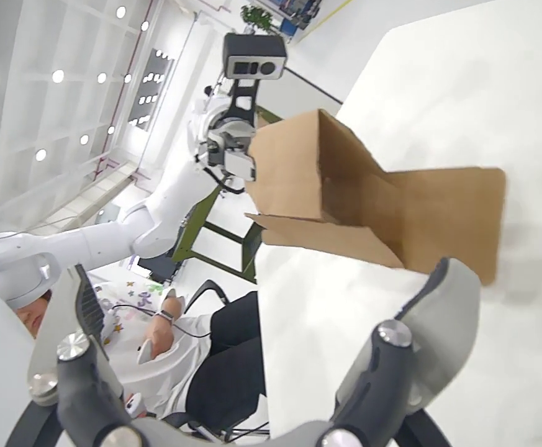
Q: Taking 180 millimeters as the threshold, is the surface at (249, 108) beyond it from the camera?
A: Yes.
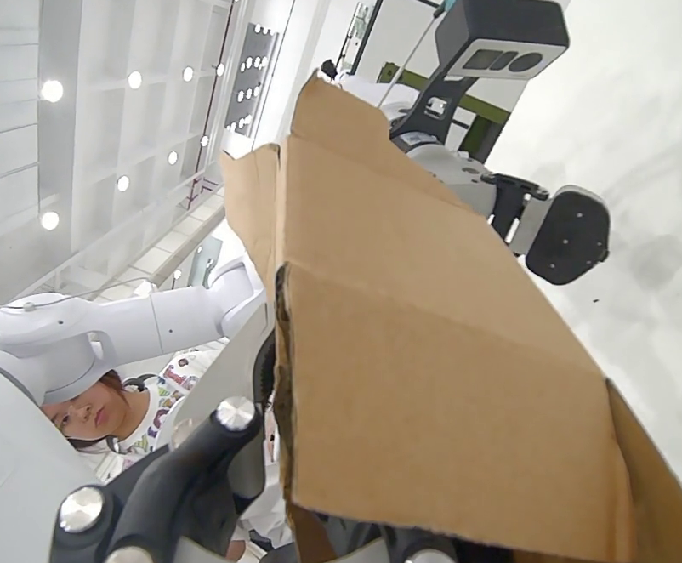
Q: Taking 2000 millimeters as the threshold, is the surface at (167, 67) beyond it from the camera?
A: Yes.
